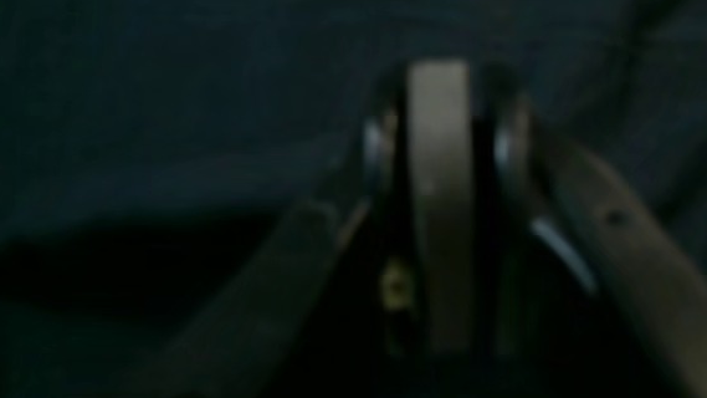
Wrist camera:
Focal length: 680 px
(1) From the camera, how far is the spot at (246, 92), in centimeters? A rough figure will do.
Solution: 24 centimeters
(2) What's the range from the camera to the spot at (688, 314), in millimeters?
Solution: 63 millimeters
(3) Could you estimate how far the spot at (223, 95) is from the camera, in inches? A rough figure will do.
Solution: 9 inches
